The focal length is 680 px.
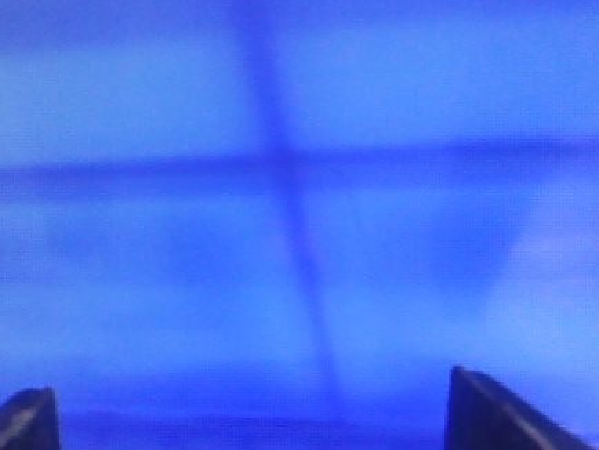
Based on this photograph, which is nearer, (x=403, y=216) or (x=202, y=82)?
(x=202, y=82)

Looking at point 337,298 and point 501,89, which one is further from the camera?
point 337,298

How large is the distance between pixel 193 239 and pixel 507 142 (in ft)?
0.152

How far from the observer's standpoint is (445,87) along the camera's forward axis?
0.073 meters

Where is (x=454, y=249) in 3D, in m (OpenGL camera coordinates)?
(0.022, -0.004, -0.101)

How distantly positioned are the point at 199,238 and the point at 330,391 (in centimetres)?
7.6

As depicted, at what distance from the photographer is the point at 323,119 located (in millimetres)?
77

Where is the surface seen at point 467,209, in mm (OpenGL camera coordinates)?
(22, 2, -92)

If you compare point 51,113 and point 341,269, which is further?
point 341,269

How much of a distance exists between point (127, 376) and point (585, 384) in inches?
4.05

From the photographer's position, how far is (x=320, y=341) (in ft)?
0.447

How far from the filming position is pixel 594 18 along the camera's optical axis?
65 mm

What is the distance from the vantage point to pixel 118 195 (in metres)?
0.092

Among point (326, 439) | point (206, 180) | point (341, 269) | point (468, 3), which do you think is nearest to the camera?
point (468, 3)

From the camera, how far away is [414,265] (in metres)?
0.107

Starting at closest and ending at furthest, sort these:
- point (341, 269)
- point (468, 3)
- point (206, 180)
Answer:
point (468, 3), point (206, 180), point (341, 269)

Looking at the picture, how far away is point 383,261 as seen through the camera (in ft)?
0.347

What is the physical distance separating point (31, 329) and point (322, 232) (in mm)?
75

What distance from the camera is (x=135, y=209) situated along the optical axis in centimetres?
9.5

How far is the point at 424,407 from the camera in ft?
0.558

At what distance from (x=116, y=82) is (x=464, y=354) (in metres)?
0.093

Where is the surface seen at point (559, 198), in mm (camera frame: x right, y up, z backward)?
(32, 3, -89)

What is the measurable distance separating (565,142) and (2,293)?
9.8 cm
